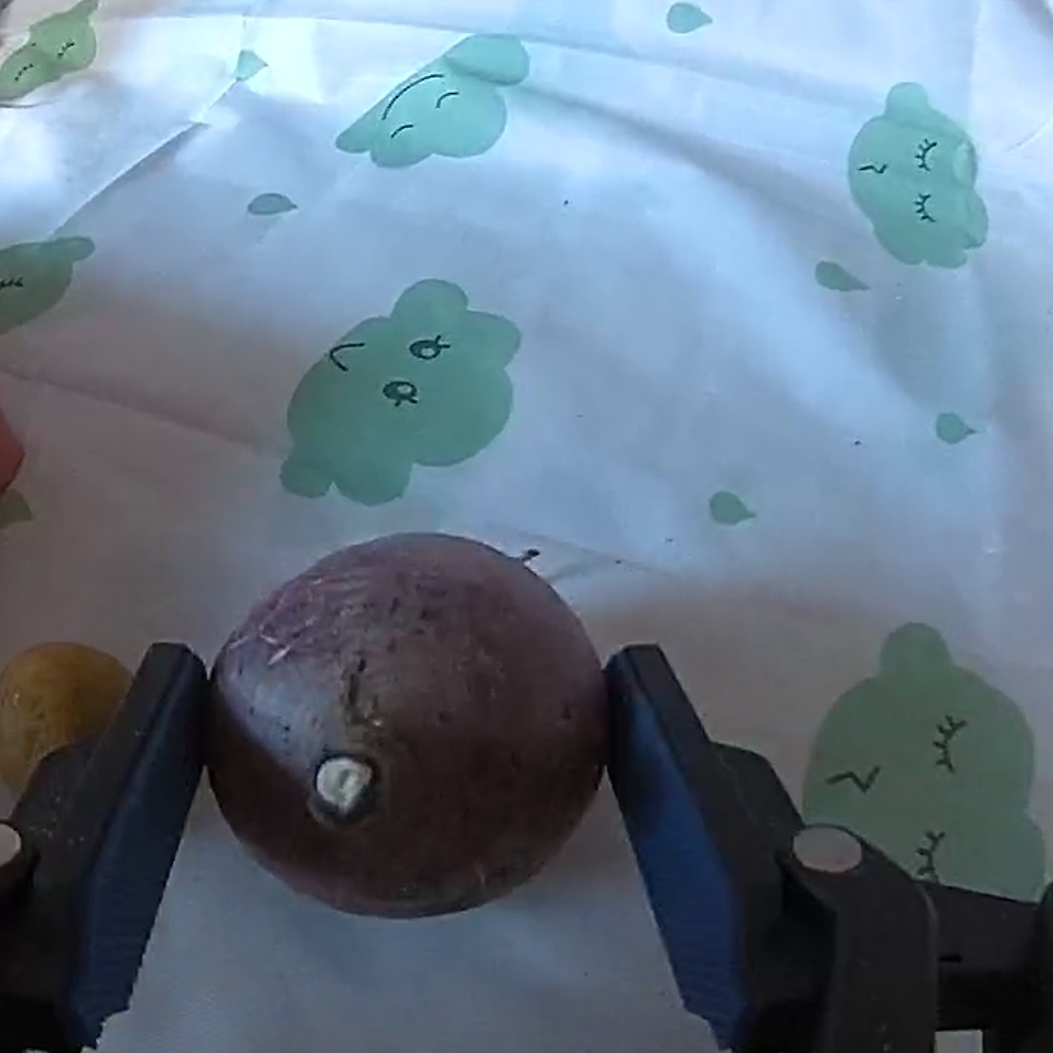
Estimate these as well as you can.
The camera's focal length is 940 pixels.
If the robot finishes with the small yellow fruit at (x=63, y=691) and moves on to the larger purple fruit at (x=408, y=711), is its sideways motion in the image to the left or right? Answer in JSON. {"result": "right"}
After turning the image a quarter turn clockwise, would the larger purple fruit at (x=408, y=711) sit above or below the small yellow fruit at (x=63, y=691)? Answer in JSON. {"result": "below"}
